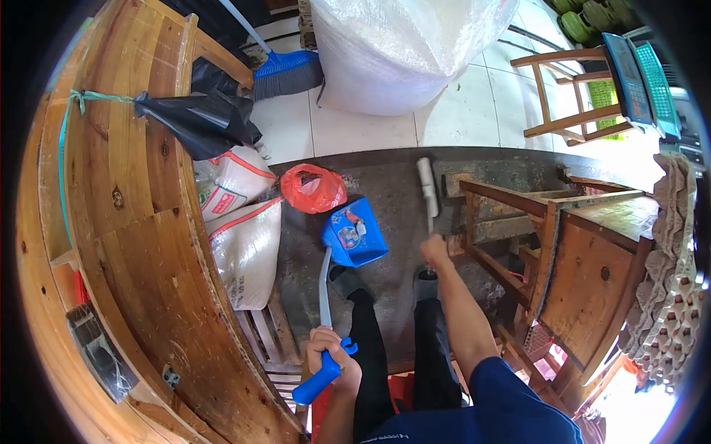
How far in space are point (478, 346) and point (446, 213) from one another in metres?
0.70

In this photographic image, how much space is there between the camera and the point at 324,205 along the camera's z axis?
2.314 feet

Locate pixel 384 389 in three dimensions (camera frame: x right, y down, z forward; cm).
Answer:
(6.4, 48.9, 57.4)

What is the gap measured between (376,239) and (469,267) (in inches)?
18.90

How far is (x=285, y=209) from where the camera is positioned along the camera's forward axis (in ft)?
3.02

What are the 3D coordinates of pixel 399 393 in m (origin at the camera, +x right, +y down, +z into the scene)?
(0.136, 0.627, 0.703)

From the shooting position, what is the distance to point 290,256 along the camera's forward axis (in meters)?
0.98

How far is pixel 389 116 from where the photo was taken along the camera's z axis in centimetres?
79.0

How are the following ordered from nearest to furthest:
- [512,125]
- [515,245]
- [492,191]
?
[492,191]
[512,125]
[515,245]

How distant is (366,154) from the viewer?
0.86 m

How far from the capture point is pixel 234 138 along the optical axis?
43.2cm

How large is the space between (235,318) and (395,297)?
786 millimetres

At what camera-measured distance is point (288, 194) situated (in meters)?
0.70

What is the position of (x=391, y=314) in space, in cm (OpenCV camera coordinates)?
(13.6, 42.0, 108.0)

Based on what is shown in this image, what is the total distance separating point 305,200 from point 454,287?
461mm

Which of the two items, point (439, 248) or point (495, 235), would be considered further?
point (495, 235)

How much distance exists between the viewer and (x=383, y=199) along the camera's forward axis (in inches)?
36.65

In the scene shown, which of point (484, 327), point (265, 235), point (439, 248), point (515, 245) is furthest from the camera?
point (515, 245)

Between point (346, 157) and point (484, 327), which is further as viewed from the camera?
point (346, 157)

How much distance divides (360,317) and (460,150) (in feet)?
2.61

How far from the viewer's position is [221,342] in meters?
0.36

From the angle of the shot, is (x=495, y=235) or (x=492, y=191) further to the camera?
(x=495, y=235)

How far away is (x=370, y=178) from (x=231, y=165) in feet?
1.75
